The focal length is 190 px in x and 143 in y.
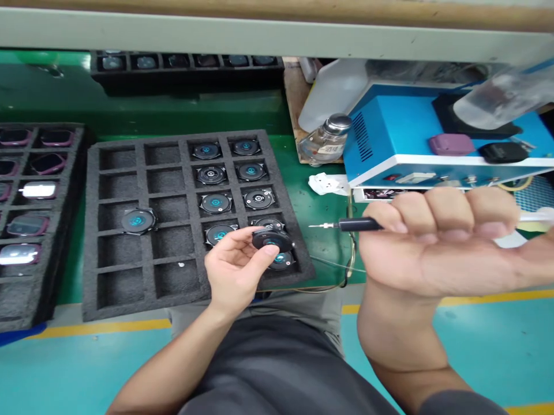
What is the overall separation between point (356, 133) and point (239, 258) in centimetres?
33.0

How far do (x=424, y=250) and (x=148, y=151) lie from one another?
16.68 inches

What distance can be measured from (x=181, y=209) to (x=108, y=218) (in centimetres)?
11.6

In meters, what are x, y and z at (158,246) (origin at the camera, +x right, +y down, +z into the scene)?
(-0.184, 0.080, 0.267)

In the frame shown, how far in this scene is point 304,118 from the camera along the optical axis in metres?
0.37

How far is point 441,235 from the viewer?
0.471 ft

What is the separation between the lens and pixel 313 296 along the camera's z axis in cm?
48.6

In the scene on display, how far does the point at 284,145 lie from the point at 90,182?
36.7 cm

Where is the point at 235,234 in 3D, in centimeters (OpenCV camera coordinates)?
(-5.1, 4.4, 22.1)

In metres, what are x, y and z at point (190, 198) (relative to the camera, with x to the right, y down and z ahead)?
(-0.142, -0.020, 0.288)

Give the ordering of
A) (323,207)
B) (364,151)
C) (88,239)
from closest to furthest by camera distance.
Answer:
(88,239) → (364,151) → (323,207)

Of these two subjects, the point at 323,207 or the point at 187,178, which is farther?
the point at 323,207

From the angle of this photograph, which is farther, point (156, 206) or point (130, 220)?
point (156, 206)

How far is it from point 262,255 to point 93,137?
443 mm

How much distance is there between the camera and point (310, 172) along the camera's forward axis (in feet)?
1.29

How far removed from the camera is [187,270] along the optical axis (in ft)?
0.87

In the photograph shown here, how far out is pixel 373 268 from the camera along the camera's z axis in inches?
7.09

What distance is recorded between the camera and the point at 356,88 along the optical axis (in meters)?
0.31

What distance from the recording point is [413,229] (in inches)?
5.71

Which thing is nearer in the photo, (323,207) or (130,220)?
(130,220)

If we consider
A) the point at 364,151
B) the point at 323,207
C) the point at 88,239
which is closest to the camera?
the point at 88,239

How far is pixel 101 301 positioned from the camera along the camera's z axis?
21.9cm

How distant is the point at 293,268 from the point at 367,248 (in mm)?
145
